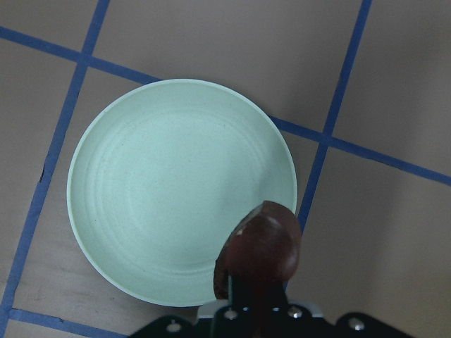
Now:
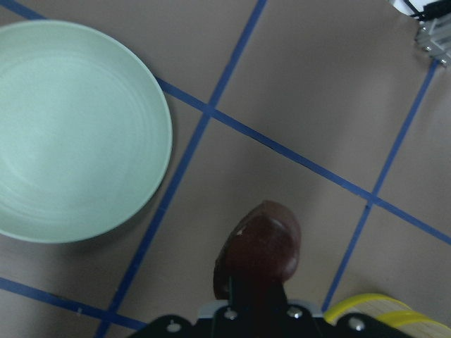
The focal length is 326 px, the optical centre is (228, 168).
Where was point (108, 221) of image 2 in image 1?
hidden
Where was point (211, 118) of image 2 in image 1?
[329, 148]
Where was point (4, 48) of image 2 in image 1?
[122, 116]
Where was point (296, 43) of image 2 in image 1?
[411, 45]
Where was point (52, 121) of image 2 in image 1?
[173, 179]
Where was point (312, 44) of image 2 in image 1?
[430, 43]
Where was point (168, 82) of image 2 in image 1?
[282, 119]
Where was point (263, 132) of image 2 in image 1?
[388, 152]
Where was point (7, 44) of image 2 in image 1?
[124, 112]
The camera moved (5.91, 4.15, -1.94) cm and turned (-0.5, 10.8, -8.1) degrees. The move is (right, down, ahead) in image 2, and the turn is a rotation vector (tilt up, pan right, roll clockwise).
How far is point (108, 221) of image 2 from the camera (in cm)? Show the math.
Match in image 1: hidden, so can't triangulate
Depth by eye ≈ 31.6 cm
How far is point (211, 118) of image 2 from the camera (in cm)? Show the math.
Match in image 1: (329, 148)
Lens distortion: small
Corrected for the turn = (329, 148) rotated by (0.5, -10.8, 8.1) degrees = (267, 156)
Parallax in x = 267 - 211 = 56 px
Pixels from centre = 267 - 228 = 39 px
Depth = (focal length * move right - pixels from centre * move ahead) / parallax = (326 * 5.91 - 39 * (-1.94)) / 56 = (1926.66 - (-75.66)) / 56 = 2002.32 / 56 = 35.8 cm
